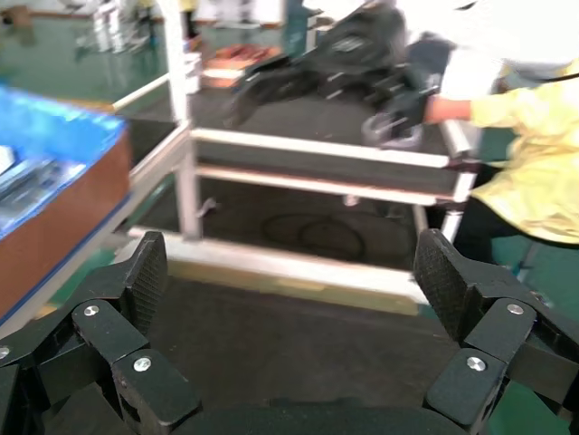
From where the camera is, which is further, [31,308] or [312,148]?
[312,148]

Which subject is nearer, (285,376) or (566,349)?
(566,349)

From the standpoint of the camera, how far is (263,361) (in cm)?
54.3

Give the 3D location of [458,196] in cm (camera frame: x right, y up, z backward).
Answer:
(50.6, 6.4, -121.2)

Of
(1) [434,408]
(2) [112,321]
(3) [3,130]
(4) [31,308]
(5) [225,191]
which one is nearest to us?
(1) [434,408]

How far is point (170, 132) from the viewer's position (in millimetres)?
730

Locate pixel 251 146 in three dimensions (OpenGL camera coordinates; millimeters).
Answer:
(-127, 231, -1281)

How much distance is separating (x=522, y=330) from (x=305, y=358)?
0.489 meters

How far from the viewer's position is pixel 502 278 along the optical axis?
125 millimetres

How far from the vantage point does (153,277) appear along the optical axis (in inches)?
5.39

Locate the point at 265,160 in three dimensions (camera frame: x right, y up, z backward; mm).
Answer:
(-78, 180, -1258)

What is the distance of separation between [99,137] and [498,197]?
1.059 m

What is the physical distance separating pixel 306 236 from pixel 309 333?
1.206m

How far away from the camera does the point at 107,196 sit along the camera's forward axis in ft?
1.264

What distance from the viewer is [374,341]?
591 mm

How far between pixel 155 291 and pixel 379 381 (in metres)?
0.473

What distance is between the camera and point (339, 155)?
1.254 meters

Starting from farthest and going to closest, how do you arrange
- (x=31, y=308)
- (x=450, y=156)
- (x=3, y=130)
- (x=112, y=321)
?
(x=450, y=156) > (x=3, y=130) > (x=31, y=308) > (x=112, y=321)

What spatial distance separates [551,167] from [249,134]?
32.44 inches

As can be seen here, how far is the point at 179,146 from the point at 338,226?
1235mm

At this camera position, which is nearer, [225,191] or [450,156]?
[450,156]

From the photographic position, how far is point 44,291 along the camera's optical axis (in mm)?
310

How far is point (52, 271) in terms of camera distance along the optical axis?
31.8cm
